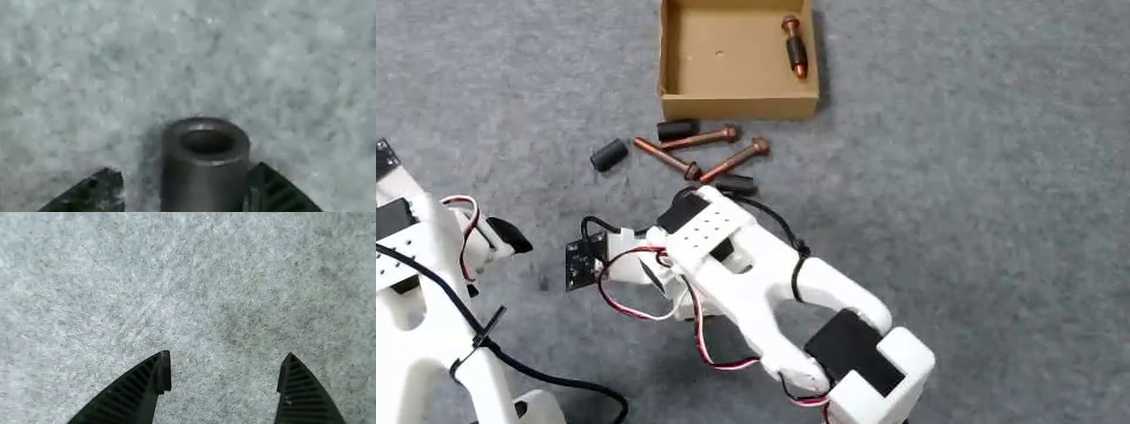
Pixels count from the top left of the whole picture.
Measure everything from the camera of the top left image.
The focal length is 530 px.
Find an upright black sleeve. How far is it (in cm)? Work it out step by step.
Location: (202, 197)
Endpoints: (160, 201), (242, 204)
Apparent size = √((242 − 160)² + (204 − 201)²) = 82 px
Real size ≈ 1.7 cm
Distance = focal length × real size / apparent size = 530 × 1.7 / 82 = 11.0 cm
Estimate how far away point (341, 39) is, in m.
0.10
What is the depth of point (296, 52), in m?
0.10
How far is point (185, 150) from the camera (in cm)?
10.4
